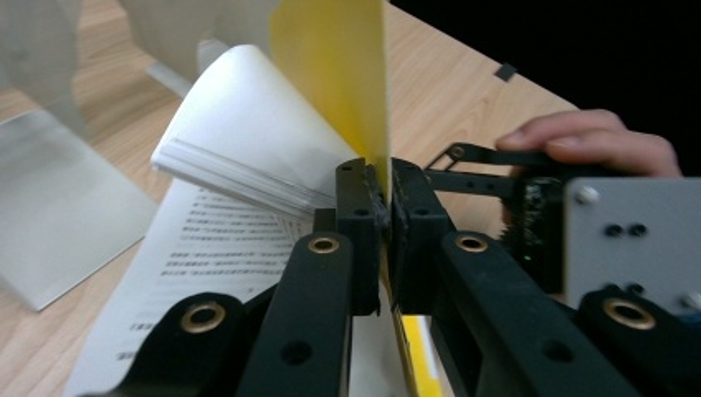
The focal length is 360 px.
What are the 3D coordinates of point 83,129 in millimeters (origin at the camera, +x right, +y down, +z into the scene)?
(-184, -47, 245)

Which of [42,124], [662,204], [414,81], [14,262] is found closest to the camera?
[662,204]

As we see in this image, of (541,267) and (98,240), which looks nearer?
(541,267)

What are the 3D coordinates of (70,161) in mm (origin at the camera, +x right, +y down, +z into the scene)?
(-191, -26, 243)

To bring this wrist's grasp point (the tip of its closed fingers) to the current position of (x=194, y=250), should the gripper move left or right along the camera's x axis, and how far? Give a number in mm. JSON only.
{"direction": "left", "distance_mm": 104}

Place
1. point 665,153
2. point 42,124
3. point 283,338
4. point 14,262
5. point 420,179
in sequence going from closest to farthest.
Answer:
point 283,338
point 420,179
point 665,153
point 14,262
point 42,124

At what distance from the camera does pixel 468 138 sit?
0.371m

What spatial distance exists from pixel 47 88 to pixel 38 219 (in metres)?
0.079

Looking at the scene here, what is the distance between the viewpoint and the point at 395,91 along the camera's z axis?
0.388 meters

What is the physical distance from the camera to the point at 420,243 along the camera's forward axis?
0.277 feet

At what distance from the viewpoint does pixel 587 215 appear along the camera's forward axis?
0.142 metres

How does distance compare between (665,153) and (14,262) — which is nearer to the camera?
(665,153)

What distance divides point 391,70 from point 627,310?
38.8 centimetres

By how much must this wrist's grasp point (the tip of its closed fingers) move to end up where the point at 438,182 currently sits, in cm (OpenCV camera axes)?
(4.2, -0.4, 8.3)

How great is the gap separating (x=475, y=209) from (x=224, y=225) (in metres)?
0.206

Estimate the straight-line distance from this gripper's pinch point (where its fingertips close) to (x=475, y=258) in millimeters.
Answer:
45

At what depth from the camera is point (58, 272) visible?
20.0cm

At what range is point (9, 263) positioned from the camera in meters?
0.196

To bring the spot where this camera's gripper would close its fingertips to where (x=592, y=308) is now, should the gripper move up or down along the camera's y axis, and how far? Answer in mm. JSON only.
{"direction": "down", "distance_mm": 23}

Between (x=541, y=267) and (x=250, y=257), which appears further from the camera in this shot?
(x=250, y=257)

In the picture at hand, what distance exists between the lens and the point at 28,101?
0.864 feet

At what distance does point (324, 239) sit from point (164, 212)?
0.199m

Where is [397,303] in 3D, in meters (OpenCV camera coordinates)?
(0.012, 0.026, 0.091)

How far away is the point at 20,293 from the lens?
190 millimetres

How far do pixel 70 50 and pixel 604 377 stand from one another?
244mm

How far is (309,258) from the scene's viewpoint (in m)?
0.072

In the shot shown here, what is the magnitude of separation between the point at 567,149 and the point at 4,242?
1.003ft
